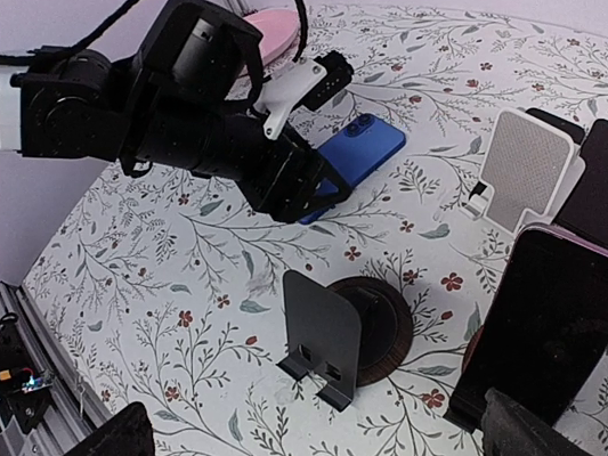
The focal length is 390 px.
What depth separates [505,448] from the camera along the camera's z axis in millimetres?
77

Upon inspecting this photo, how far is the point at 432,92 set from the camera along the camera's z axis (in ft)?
1.389

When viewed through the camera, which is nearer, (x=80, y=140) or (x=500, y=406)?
(x=500, y=406)

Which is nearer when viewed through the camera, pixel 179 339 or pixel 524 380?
pixel 524 380

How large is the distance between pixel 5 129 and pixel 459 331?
1.158 feet

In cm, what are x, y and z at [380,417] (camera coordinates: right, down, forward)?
(5.6, 14.1, 26.2)

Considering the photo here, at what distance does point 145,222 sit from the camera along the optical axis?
18.66 inches

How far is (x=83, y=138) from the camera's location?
0.219m

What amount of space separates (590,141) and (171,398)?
18.71 inches

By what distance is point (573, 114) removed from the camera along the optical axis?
1.110 feet

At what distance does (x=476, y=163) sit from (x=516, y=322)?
207mm

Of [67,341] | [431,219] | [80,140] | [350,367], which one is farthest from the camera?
[67,341]

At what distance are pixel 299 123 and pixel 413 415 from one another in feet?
1.161

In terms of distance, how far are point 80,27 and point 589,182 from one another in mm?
754

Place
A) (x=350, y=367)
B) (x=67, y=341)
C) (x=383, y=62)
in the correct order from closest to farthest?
1. (x=350, y=367)
2. (x=67, y=341)
3. (x=383, y=62)

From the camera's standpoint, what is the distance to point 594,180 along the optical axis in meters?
0.284

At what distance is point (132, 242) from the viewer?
463 mm

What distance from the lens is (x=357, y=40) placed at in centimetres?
53.8

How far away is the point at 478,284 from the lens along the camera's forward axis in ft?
0.950

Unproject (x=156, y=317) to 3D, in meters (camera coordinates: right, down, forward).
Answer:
(-0.156, 0.094, 0.384)

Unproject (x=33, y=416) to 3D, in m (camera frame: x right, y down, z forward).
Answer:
(-0.330, 0.229, 0.355)

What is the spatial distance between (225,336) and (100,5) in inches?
23.69

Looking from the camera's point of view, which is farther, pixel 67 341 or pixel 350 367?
pixel 67 341
